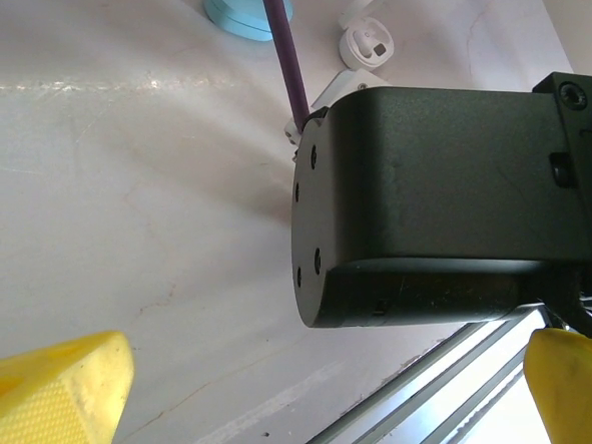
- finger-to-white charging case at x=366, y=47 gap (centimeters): 28.1
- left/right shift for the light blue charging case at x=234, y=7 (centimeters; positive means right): -5.8
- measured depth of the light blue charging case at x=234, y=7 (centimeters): 25.1
